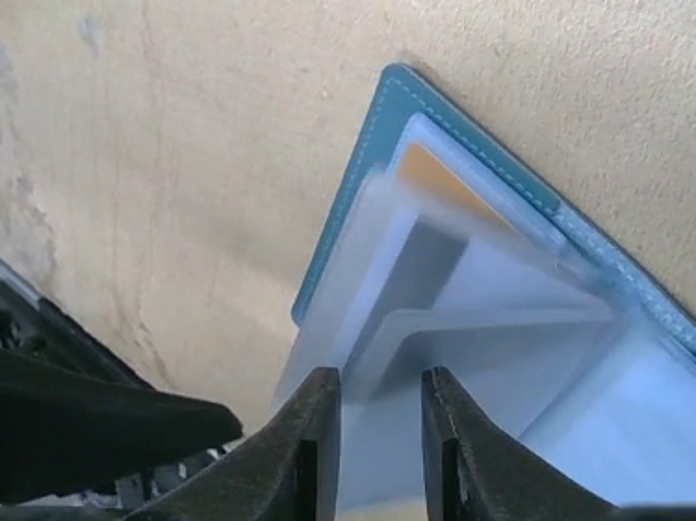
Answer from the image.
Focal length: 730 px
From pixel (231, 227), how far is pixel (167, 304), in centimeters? Roughly 8.2 centimeters.
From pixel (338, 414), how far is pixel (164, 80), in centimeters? Roughly 18.9 centimeters.
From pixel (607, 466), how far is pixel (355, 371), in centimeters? Roughly 7.1 centimeters.
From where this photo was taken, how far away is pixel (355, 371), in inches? Roughly 6.0 inches.
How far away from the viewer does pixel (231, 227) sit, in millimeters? Roughly 280 millimeters.
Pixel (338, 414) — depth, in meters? Roughly 0.133 meters.
